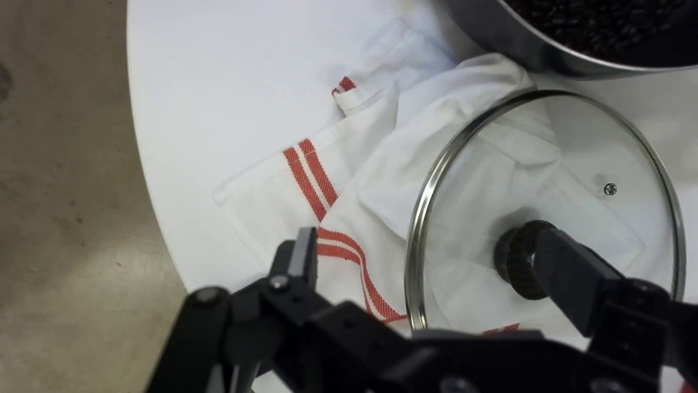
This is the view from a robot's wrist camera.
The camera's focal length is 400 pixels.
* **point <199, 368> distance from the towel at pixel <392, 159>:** 220 mm
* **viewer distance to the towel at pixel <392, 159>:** 285 mm
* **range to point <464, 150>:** 280 mm
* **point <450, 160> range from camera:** 255 mm
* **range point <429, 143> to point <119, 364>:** 1474 mm
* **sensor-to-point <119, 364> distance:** 1339 mm
